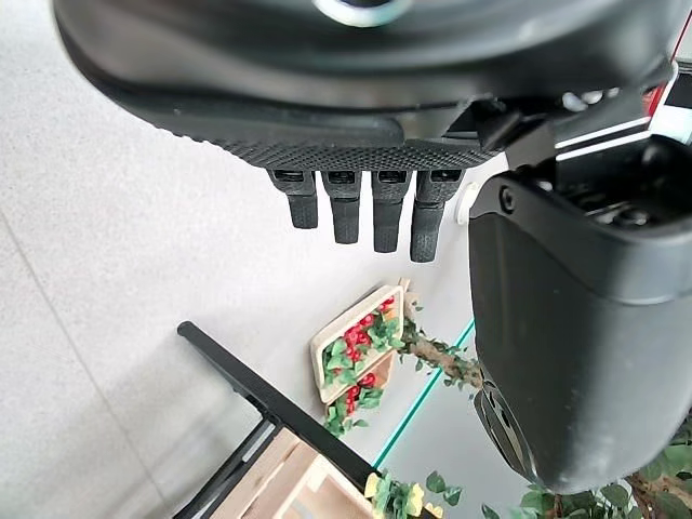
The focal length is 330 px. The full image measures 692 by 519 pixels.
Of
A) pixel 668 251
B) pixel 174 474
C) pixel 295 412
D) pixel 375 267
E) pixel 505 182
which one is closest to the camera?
pixel 668 251

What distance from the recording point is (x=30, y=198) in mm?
436

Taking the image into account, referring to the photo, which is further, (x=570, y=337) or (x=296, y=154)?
(x=296, y=154)

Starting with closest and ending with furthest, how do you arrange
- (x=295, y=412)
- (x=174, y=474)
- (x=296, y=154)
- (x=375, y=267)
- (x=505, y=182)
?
(x=505, y=182), (x=296, y=154), (x=295, y=412), (x=174, y=474), (x=375, y=267)

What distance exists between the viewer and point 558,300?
6.3 centimetres

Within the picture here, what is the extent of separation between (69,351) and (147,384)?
0.574 feet

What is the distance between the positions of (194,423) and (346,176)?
2.969 feet

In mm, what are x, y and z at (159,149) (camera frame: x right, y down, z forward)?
(-329, -197, 540)

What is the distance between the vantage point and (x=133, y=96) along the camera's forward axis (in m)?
0.058

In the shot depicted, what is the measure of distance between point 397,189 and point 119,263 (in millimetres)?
590

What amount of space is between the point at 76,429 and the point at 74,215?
0.394m

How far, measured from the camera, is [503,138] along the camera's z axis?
0.067 meters

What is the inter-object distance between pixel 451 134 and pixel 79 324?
67.9 cm

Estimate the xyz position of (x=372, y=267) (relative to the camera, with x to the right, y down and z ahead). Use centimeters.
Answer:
(4.3, -1.4, 132.3)

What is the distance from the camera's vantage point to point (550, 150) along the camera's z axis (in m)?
0.059

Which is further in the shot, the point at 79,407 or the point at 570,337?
the point at 79,407

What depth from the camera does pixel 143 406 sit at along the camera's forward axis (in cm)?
69.0

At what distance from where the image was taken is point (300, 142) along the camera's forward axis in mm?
66

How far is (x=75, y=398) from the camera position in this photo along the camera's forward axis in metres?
0.574

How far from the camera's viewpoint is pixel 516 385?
8.4 cm

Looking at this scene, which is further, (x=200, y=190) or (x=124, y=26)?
(x=200, y=190)

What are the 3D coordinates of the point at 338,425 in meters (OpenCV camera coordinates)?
(-0.091, 0.616, 1.318)

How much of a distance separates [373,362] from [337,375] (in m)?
0.226
